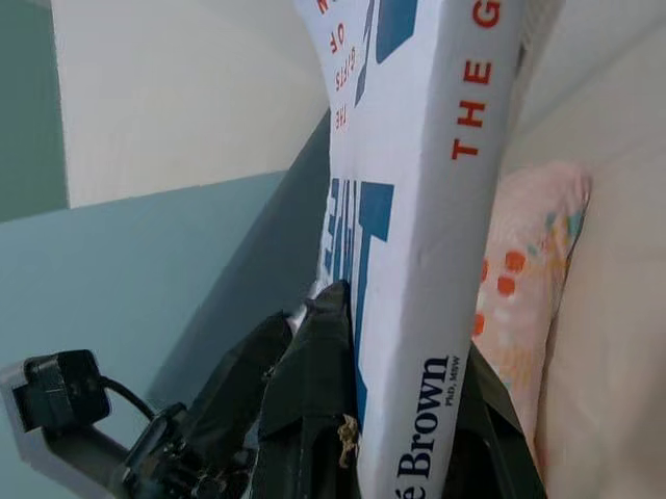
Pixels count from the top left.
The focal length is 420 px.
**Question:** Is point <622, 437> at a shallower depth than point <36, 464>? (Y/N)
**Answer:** N

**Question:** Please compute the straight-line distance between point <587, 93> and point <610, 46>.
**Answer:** approx. 0.090 m

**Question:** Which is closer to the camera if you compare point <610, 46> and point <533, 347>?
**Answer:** point <533, 347>

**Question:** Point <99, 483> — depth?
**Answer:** approx. 0.198 m

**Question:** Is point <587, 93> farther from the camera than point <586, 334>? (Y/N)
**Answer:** Y

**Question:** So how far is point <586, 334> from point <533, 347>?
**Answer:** approx. 0.065 m

